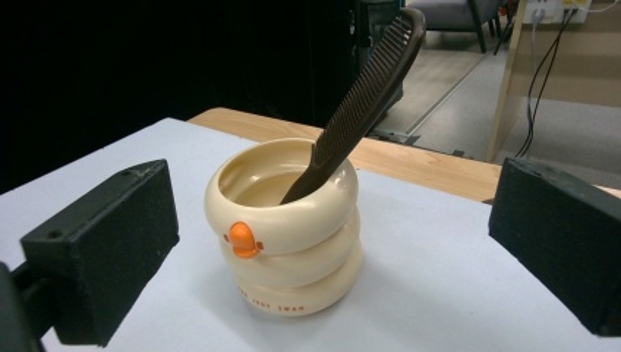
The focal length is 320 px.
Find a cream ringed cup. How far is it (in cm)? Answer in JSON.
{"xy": [287, 223], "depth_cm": 17.7}
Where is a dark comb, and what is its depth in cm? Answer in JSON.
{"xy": [362, 96], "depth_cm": 18.1}
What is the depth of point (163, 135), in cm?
51.6
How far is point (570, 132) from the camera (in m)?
1.605
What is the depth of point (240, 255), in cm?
18.1
